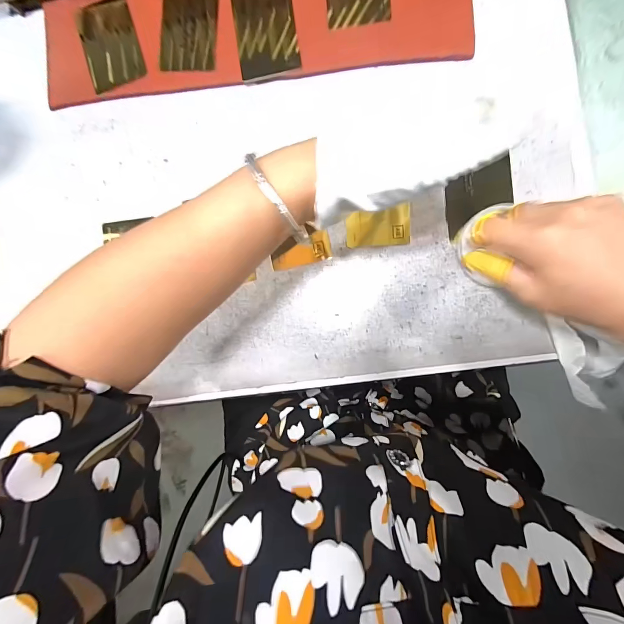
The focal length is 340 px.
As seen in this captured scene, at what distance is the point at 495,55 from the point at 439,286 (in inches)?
7.67

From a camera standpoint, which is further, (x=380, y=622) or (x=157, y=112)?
(x=157, y=112)

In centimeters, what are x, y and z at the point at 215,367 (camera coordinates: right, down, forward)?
(-8.5, 4.9, 30.7)

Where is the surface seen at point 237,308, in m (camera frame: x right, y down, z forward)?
(-0.065, -0.003, 0.303)

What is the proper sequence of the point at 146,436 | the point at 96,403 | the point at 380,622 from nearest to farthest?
1. the point at 380,622
2. the point at 96,403
3. the point at 146,436

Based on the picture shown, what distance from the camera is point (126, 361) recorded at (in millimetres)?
182

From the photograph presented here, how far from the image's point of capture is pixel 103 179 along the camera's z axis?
32.6 cm

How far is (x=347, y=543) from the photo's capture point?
0.138 meters

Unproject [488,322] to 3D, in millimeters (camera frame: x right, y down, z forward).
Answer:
(144, 9, 269)

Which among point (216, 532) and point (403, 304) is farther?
point (403, 304)

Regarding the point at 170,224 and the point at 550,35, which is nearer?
the point at 170,224

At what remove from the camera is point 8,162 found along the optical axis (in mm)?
339

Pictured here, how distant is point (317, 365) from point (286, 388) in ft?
0.109

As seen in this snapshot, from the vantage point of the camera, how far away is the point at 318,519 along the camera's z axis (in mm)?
150

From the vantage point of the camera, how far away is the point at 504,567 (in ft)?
0.449

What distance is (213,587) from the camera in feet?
0.457

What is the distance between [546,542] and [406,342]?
161 mm

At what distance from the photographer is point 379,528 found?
0.491ft

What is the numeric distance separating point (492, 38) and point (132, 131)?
1.071 ft

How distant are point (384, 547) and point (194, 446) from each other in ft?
3.772

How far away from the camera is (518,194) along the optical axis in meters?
0.269

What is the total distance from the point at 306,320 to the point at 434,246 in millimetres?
124

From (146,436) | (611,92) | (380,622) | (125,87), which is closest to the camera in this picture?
(380,622)
